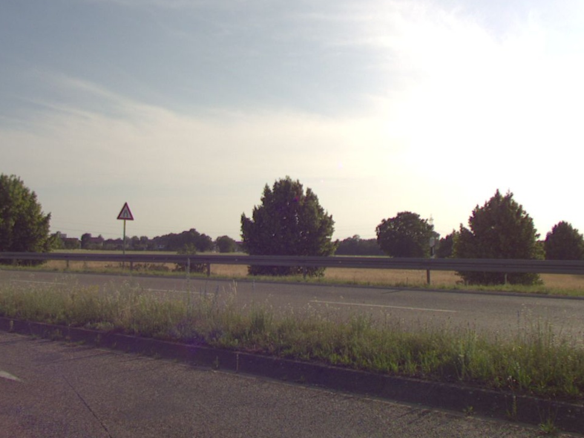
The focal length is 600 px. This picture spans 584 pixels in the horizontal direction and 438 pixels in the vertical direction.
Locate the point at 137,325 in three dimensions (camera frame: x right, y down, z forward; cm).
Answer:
(-214, 143, 818)

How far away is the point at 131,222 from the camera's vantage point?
977 inches

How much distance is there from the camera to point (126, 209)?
24711 mm

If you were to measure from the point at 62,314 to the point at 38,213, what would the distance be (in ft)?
95.6

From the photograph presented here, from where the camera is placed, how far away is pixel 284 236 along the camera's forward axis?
3099 cm

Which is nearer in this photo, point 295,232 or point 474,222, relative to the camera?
point 295,232

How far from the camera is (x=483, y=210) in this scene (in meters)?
33.5

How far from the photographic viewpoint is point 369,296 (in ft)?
46.4

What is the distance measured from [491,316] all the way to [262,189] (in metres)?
21.8

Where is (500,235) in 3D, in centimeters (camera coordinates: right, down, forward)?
(1073, 83, 3245)

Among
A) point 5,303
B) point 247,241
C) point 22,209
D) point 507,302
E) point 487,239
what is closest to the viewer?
point 5,303

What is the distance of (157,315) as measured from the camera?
8.60 meters

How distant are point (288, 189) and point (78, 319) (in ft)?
76.2

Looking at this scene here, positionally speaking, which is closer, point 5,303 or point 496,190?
point 5,303

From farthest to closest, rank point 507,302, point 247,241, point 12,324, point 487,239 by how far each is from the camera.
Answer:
point 487,239 → point 247,241 → point 507,302 → point 12,324

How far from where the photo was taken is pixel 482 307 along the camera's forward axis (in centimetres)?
1210

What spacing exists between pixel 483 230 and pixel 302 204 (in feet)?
32.1

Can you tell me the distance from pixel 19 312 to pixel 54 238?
95.7ft

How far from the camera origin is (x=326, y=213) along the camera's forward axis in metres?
32.3

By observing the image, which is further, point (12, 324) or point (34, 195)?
point (34, 195)

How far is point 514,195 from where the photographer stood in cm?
3363

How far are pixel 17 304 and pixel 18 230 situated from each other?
2655 cm

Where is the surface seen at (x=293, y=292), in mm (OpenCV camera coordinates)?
(19, 1811, 15334)
